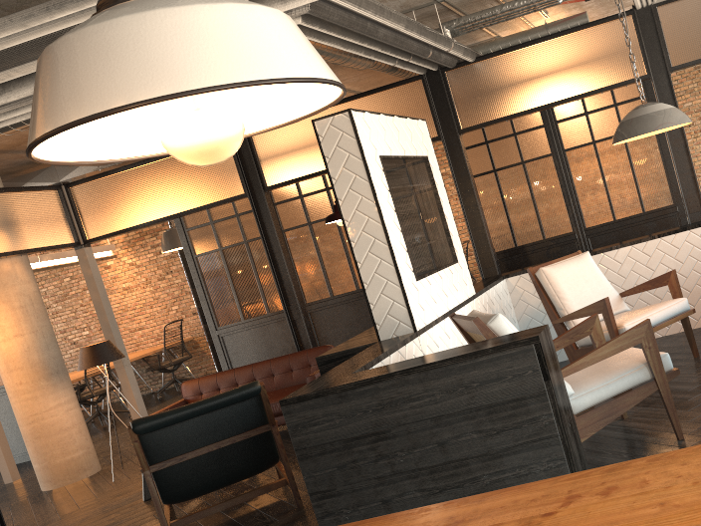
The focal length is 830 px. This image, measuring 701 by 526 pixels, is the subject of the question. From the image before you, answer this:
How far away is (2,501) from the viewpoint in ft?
28.9

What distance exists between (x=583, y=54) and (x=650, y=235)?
5.90 ft

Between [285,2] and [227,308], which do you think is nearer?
[285,2]

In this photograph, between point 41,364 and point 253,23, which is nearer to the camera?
point 253,23

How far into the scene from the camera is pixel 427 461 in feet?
11.7

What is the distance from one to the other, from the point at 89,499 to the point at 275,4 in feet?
15.1

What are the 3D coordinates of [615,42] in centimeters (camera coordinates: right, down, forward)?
(226, -194, 696)

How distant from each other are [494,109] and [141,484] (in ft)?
14.1

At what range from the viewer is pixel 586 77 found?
7093 mm

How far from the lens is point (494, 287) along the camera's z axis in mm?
6469

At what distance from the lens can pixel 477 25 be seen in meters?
6.85

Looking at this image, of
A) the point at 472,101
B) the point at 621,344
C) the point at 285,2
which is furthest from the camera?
the point at 472,101

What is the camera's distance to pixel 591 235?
27.1ft

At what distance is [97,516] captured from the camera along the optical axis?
6.76 meters

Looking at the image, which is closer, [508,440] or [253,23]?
[253,23]

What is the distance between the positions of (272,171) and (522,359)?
17.6 ft

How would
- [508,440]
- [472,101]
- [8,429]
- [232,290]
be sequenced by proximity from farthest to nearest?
[8,429] → [232,290] → [472,101] → [508,440]

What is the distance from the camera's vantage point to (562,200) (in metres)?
8.34

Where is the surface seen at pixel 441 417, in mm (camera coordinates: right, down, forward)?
(379, 651, 3508)

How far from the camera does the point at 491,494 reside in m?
1.73

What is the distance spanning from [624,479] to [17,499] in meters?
8.10

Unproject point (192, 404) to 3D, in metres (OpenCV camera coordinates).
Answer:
(-0.83, 0.79, 5.02)

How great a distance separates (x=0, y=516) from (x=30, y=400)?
127 centimetres
